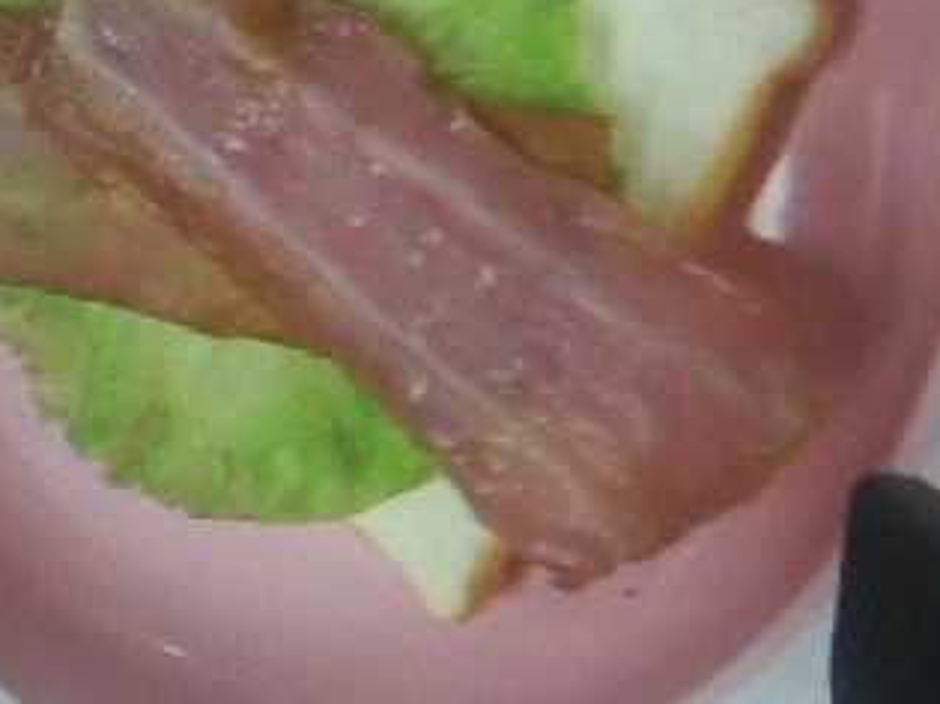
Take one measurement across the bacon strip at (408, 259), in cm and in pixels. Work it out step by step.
True size ≈ 13.1 cm
Endpoints: (46, 4), (741, 494)
Size in pixels = √((741 - 46)² + (494 - 4)²) = 850 px
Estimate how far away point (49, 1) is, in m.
0.244
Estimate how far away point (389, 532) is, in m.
0.234
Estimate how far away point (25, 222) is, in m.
0.248
